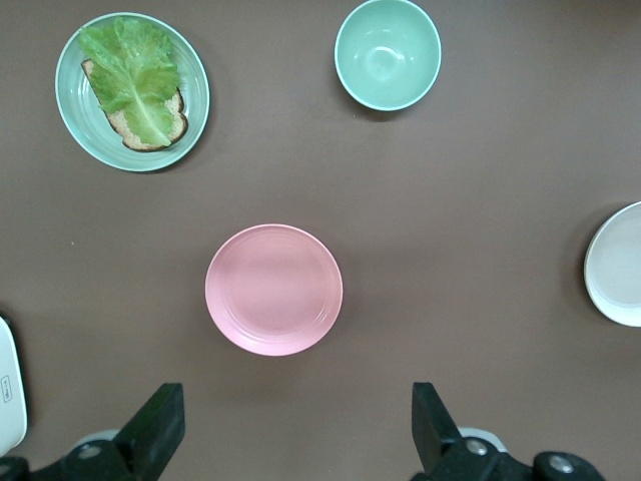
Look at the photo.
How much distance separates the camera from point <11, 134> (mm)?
536 mm
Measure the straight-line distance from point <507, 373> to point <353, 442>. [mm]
276 mm
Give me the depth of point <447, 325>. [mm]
606 mm
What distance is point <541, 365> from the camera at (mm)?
624 mm
